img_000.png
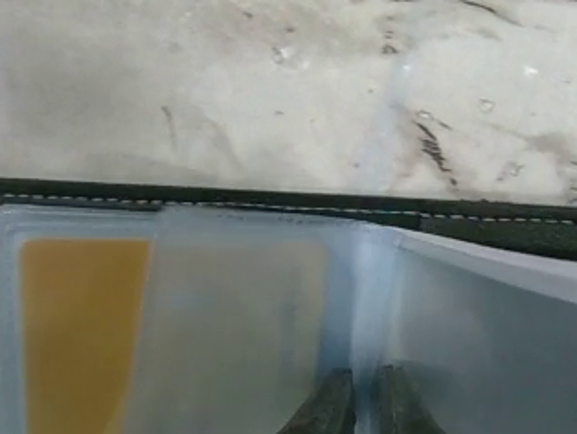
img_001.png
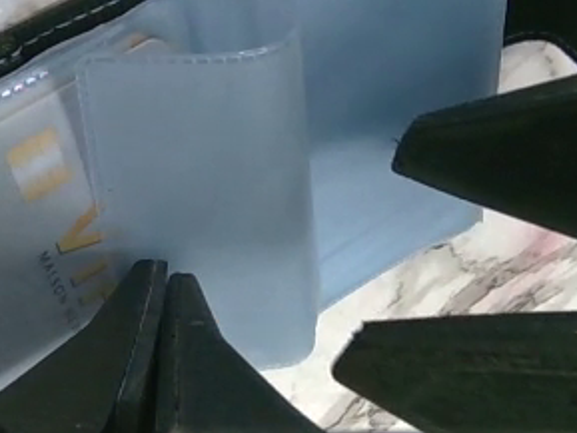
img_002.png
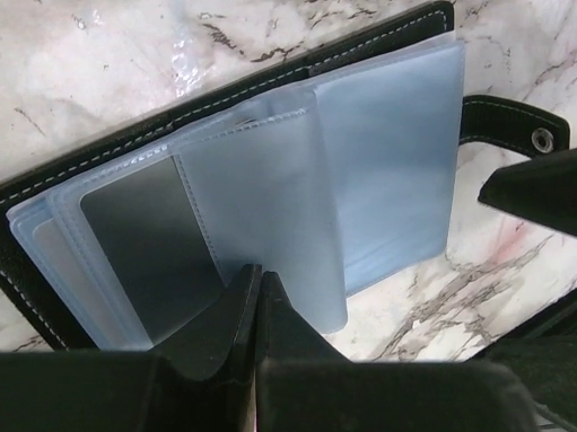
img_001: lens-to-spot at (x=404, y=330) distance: 122 millimeters
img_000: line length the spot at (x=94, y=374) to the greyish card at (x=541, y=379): 91 millimeters
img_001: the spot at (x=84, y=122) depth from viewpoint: 121 millimeters
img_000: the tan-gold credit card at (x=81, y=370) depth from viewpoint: 154 millimeters
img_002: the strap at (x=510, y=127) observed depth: 169 millimeters
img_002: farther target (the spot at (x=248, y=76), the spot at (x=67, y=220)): the spot at (x=248, y=76)
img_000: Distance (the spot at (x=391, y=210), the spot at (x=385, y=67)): 27 millimeters
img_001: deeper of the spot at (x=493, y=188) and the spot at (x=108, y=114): the spot at (x=493, y=188)
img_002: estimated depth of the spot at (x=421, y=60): 136 millimeters
